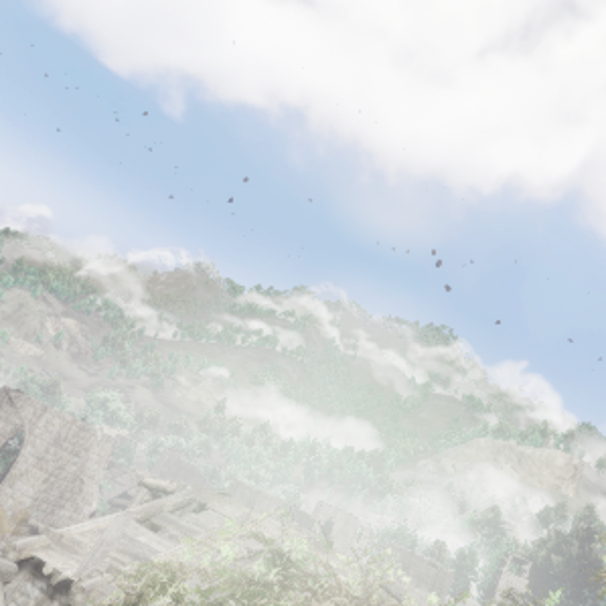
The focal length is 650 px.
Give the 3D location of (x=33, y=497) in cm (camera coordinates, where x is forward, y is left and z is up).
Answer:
(3409, 1271, -928)

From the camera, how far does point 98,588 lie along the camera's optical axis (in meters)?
16.6

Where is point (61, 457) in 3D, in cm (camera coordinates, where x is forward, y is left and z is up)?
(3486, 1172, -755)

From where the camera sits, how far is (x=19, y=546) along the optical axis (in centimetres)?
1783

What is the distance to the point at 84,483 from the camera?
40.0 m

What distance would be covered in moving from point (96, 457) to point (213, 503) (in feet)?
67.5

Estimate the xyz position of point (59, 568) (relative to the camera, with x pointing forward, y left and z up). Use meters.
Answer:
(17.38, 5.82, -6.47)

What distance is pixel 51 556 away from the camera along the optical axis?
17858 millimetres

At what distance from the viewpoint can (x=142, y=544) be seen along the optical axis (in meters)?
19.2

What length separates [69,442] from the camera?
3503cm

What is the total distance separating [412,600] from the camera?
6.20 meters

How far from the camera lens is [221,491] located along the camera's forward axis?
24143 millimetres

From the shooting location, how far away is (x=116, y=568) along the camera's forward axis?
1718 centimetres
